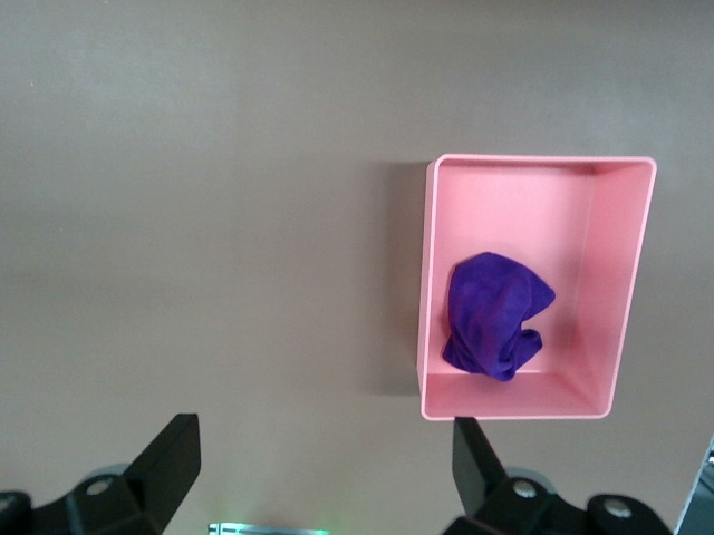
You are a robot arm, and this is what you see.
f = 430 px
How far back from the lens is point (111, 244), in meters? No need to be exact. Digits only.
0.57
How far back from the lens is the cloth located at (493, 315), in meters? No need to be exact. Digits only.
0.55
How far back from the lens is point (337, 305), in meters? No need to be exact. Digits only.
0.60
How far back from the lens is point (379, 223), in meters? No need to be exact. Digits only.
0.57
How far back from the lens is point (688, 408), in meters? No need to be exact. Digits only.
0.66
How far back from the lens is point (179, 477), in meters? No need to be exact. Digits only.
0.13
